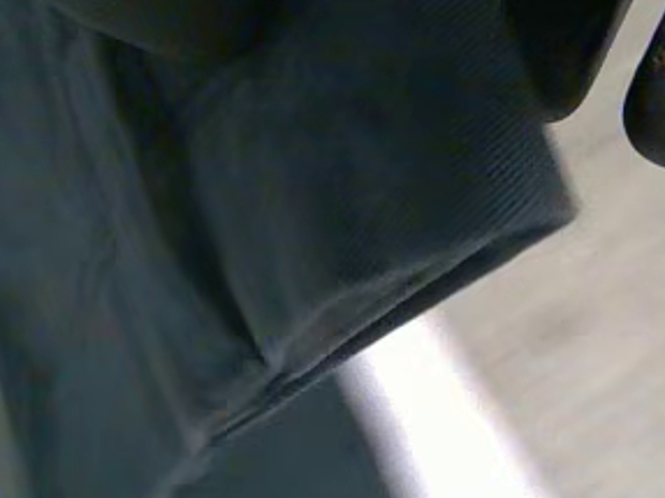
Distance, the point at (605, 225) to the point at (598, 311) (m)?
around 0.053 meters
How far off is the point at (596, 181) from whoever took this picture (m)?
around 0.562 meters
i need the depth for the point at (598, 311)
[m]
around 0.565 meters
Tell me how far into the scene the point at (596, 249) sits, measured from the camera. [m]
around 0.564 meters
